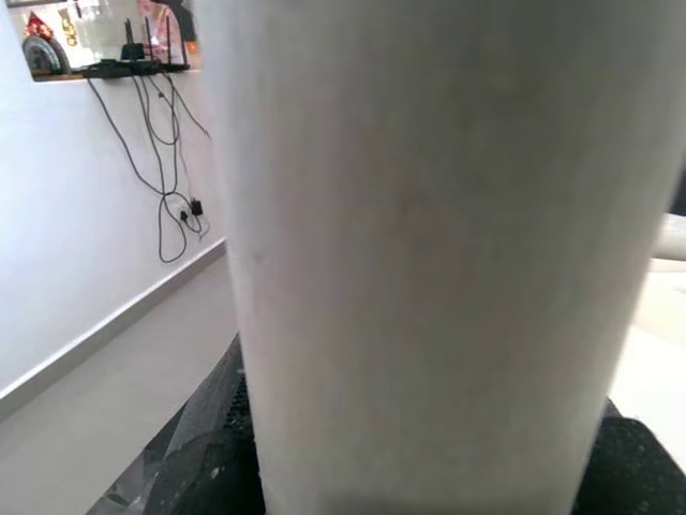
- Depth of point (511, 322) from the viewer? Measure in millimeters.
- 50 millimeters from the camera.
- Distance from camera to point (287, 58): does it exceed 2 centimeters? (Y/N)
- Y
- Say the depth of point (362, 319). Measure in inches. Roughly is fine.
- 2 inches, roughly.
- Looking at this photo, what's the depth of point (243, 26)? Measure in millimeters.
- 45 millimeters.
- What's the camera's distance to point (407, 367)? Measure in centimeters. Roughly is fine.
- Approximately 5 centimeters.
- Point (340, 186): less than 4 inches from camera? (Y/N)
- Y
